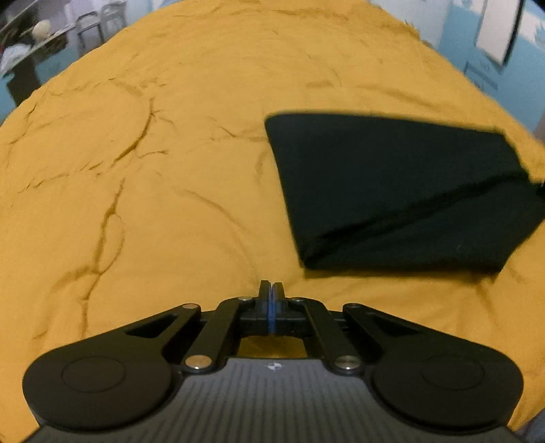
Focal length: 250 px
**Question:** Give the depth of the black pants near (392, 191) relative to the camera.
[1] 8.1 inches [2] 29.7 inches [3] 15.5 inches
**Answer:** [1] 8.1 inches

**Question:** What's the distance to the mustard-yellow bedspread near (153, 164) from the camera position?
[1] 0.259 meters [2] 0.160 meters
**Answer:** [1] 0.259 meters

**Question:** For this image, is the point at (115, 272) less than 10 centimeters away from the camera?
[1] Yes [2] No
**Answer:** [2] No

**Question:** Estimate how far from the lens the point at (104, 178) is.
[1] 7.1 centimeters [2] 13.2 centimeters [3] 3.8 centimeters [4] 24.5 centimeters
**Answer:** [4] 24.5 centimeters

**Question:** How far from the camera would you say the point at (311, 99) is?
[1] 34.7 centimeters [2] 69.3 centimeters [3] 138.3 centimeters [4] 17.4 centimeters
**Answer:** [1] 34.7 centimeters

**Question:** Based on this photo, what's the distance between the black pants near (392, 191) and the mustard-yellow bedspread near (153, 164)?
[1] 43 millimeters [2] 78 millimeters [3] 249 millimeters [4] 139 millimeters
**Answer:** [3] 249 millimeters

